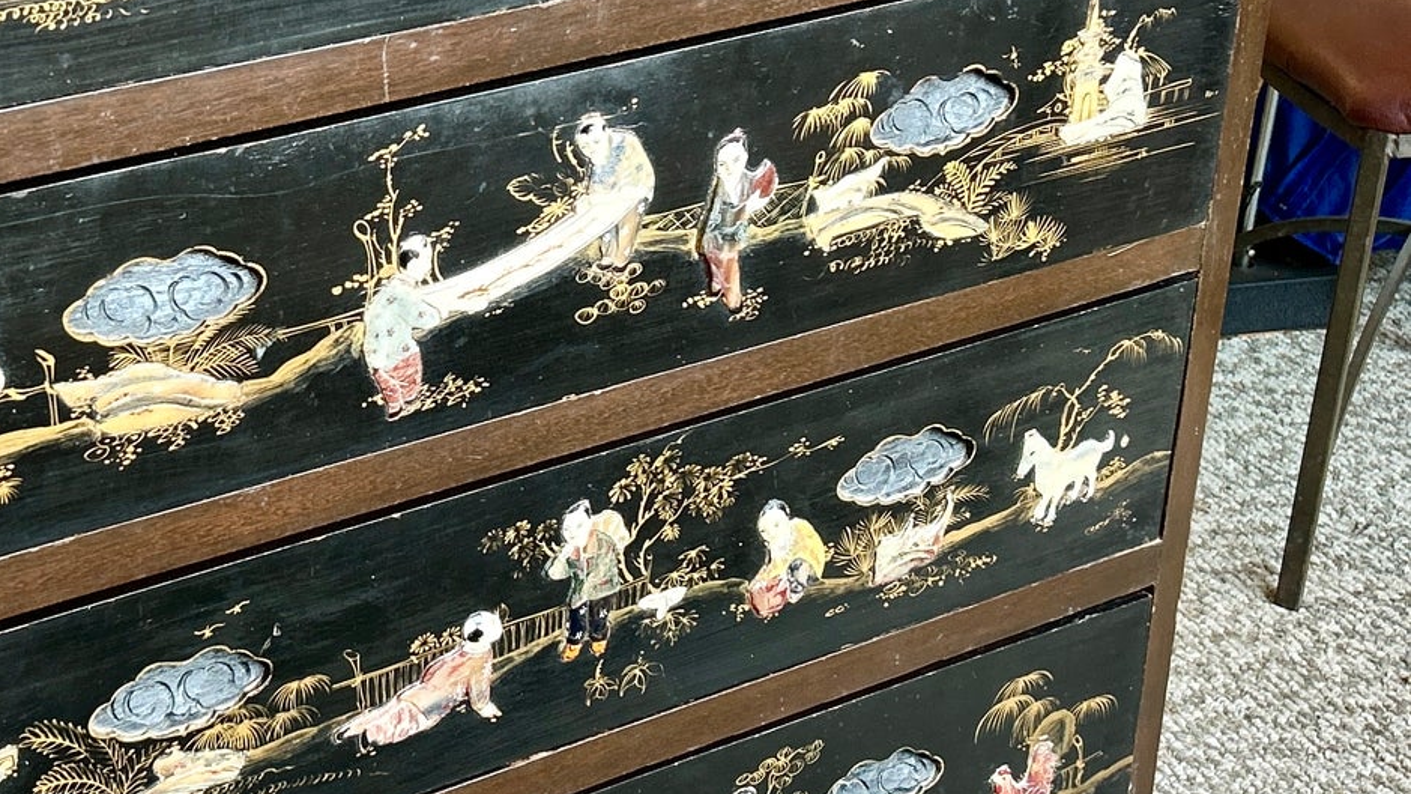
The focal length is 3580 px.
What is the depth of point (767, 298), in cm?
187.0
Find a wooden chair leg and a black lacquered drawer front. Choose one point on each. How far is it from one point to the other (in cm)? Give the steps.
Wooden chair leg: pixel (1335, 370), depth ≈ 266.3 cm
Black lacquered drawer front: pixel (426, 271), depth ≈ 174.4 cm
Offset in the image plane ≈ 70.3 cm
Depth offset = 266.3 − 174.4 = 91.9 cm
Total distance = √(offset in the image plane² + depth offset²) = √(70.3² + 91.9²) = 115.7 cm
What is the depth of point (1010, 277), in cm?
196.3
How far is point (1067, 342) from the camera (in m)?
2.006
